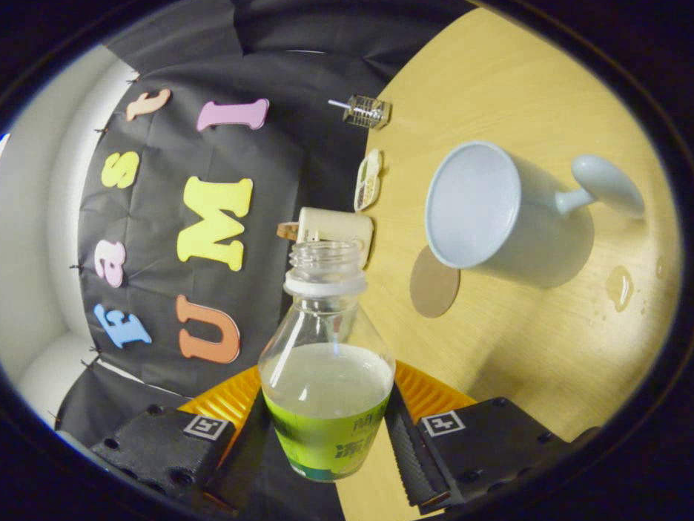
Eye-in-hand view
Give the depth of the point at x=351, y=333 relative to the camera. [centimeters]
9.6 centimeters

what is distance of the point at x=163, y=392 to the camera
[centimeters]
69.4 centimeters

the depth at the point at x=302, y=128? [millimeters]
697 millimeters

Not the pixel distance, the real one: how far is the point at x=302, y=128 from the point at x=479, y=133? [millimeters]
666 millimeters

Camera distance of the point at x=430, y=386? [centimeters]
9.9 centimeters

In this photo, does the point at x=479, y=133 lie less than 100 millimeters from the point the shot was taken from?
No

